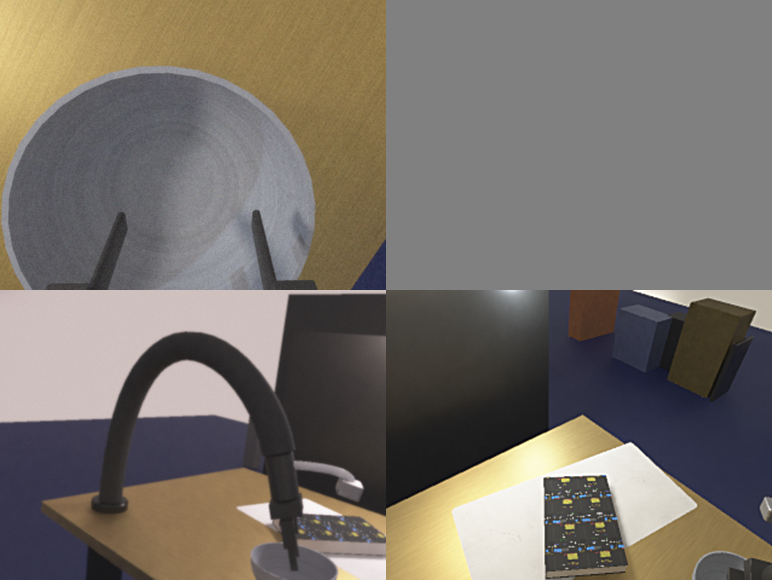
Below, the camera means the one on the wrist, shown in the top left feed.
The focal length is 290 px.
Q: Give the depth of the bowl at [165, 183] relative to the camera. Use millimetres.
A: Approx. 202 millimeters
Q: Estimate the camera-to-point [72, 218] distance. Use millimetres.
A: Approx. 182 millimeters
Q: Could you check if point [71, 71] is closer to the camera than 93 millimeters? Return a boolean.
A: False
